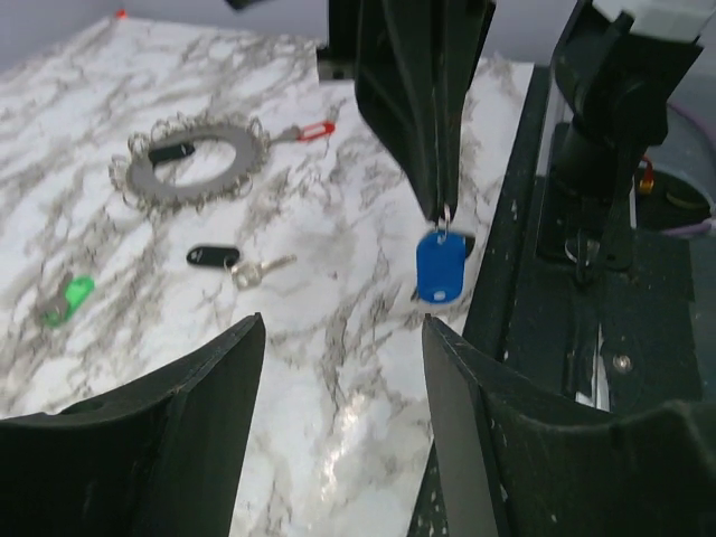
[request] checking depth order, the point at 476,222 or the point at 549,75 nearer the camera?
[reply] Measured from the camera, the closer of the point at 476,222 and the point at 549,75 is the point at 476,222.
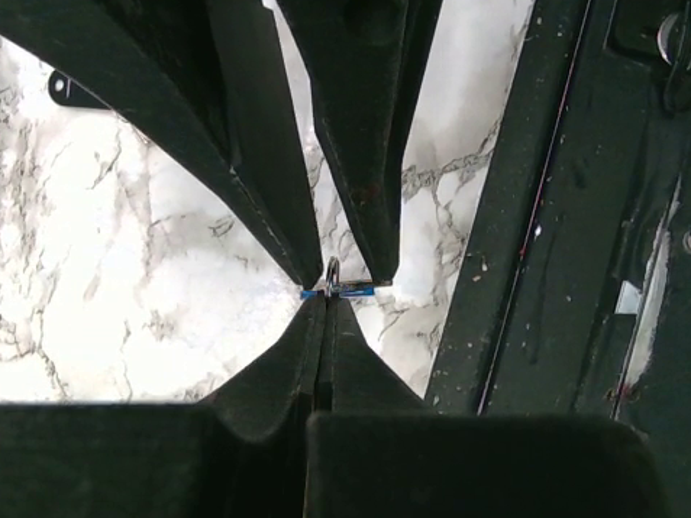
[request] checking depth order, the point at 361,128 or the point at 48,161 nearer the camera?
[reply] Measured from the camera, the closer of the point at 361,128 and the point at 48,161 is the point at 361,128.
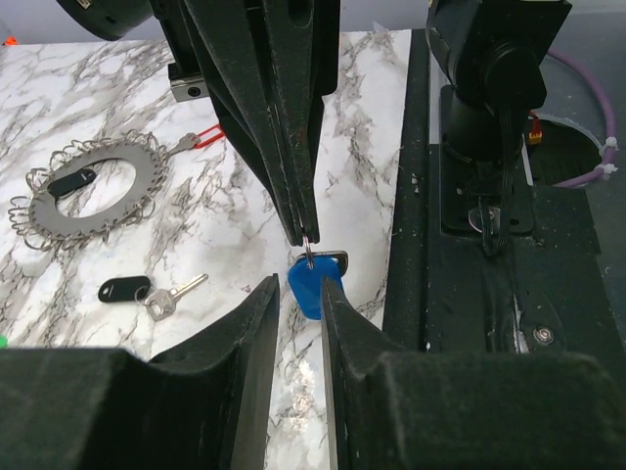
[request] checking depth order, the point at 465,54 or the point at 171,170 nearer the camera?
[reply] Measured from the camera, the closer of the point at 465,54 and the point at 171,170 is the point at 465,54.
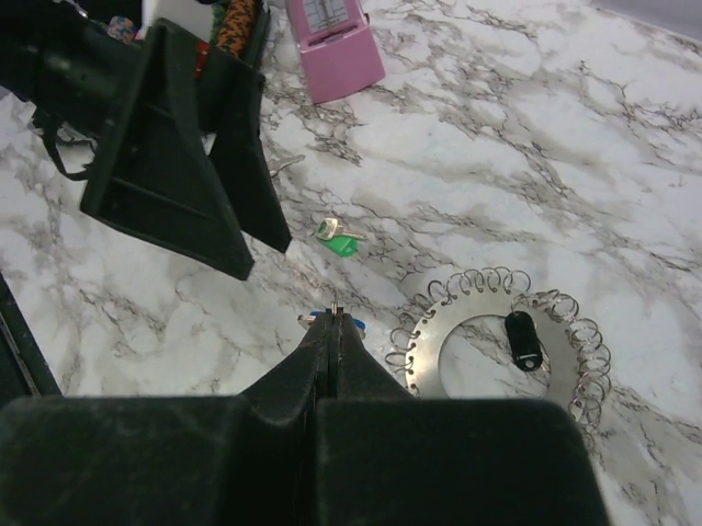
[request] checking depth order, the point at 630,458 or the point at 516,52 nearer the camera?
[reply] Measured from the camera, the closer of the point at 630,458 and the point at 516,52 is the point at 630,458.
